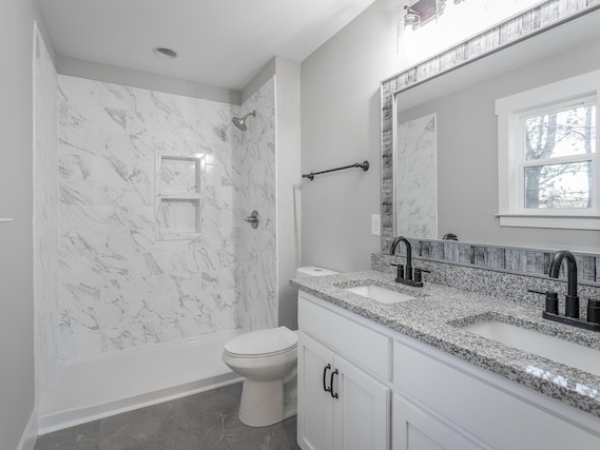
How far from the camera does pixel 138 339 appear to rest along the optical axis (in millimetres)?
2813

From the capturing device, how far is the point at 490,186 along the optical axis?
4.29 feet

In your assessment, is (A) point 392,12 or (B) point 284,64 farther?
(B) point 284,64

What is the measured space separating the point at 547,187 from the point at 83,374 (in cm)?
307

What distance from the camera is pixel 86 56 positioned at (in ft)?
8.27

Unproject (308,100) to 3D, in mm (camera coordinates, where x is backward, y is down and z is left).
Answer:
(-2478, -953, -65)

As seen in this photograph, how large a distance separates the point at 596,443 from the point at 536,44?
47.7 inches

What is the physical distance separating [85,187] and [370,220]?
89.5 inches

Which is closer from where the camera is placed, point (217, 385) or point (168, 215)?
point (217, 385)

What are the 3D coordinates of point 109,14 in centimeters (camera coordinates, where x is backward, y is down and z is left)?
(-199, -130, 117)

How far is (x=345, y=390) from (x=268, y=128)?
79.5 inches

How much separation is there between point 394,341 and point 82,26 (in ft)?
8.66

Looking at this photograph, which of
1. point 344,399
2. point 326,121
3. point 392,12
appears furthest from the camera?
point 326,121

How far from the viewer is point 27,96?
1.67 metres

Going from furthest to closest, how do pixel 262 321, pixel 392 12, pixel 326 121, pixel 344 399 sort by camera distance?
pixel 262 321, pixel 326 121, pixel 392 12, pixel 344 399

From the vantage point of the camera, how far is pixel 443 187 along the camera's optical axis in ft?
4.91

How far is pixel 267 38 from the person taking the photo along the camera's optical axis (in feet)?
7.40

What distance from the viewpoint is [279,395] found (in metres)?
1.97

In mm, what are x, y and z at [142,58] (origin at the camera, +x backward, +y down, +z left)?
(-2554, -1316, 1240)

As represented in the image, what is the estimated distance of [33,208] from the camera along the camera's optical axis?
5.80 feet

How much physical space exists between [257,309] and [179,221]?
1086 mm

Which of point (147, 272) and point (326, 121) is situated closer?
point (326, 121)

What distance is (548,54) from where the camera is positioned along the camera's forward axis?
1.12 metres
